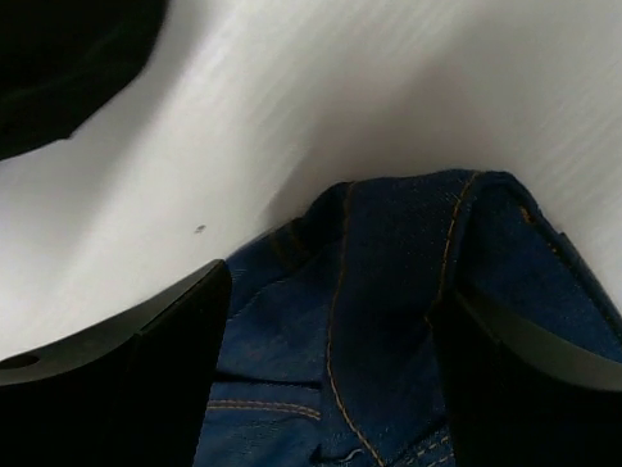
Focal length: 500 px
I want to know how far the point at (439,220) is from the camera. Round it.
about 14cm
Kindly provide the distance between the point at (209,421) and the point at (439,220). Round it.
about 14cm
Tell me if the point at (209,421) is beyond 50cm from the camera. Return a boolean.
false
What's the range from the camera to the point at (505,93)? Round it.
about 14cm
